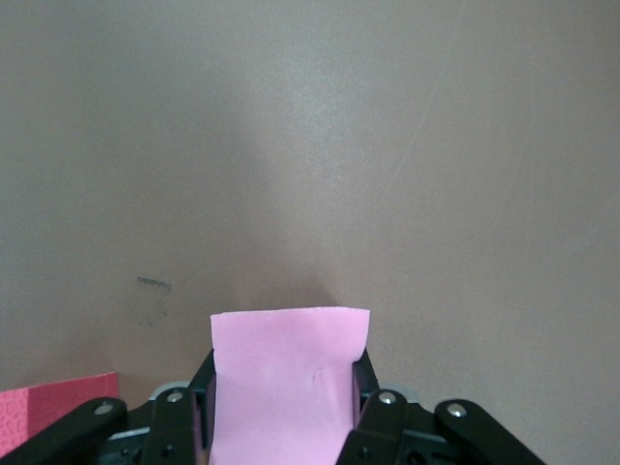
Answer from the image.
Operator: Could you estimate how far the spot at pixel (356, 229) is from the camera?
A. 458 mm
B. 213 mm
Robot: B
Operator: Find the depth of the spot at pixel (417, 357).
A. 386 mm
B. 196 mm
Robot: B
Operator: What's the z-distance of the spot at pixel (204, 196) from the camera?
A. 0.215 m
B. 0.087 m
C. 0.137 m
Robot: A
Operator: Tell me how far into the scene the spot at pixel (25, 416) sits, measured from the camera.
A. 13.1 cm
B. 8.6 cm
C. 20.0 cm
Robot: A
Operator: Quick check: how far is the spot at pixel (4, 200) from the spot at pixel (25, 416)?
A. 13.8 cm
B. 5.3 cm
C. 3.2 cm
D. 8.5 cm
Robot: A
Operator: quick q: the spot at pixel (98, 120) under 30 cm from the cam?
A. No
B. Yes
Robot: B
